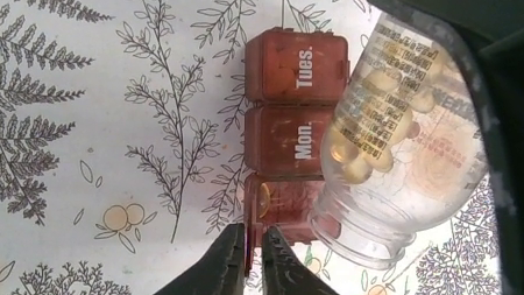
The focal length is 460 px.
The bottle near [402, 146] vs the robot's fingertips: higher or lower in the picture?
higher

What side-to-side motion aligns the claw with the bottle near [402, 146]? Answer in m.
0.042 m to the right

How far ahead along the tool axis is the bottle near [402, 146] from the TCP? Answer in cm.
0.6 cm

